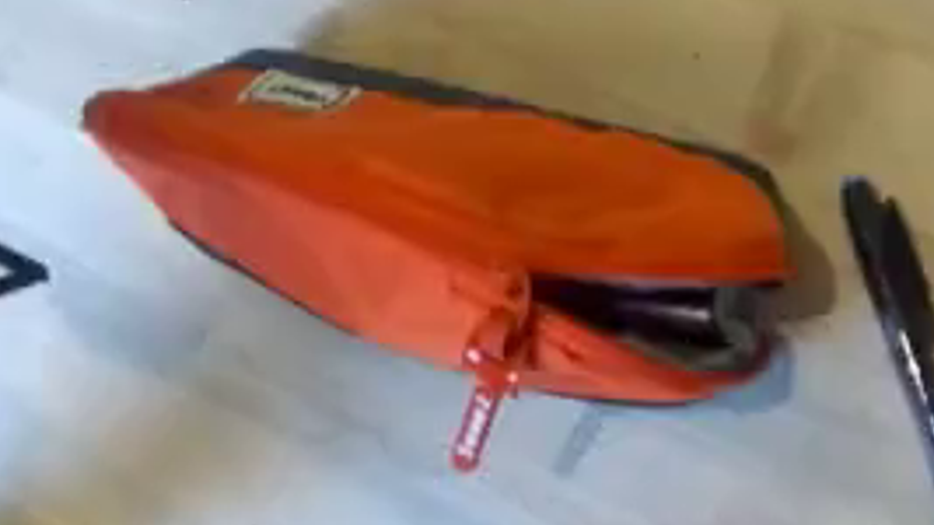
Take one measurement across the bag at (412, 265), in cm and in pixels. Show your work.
Actual span ≈ 20.7 cm
Opposite edges: (155, 204), (771, 352)
Span in the image = √((771 − 155)² + (352 − 204)²) = 634 px
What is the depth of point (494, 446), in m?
0.44
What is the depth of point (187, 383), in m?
0.49
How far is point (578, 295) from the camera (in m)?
0.35
